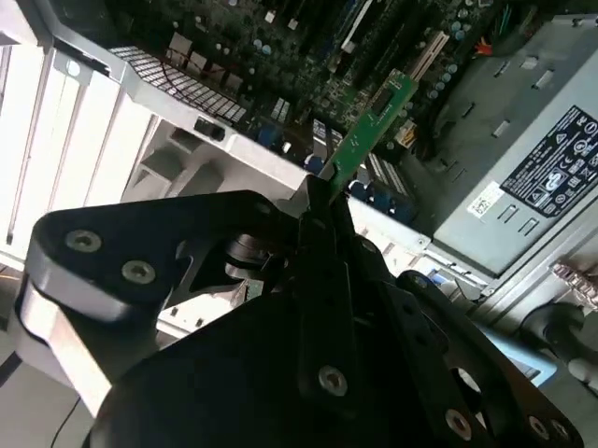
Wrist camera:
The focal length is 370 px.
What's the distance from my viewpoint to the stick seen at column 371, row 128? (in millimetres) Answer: ~154 millimetres
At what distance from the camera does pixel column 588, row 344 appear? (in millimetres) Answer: ~520 millimetres
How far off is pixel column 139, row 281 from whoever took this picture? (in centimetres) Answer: ~7.3 centimetres
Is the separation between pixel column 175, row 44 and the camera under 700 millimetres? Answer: yep
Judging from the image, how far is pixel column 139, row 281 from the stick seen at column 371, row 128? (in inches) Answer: ~4.5 inches
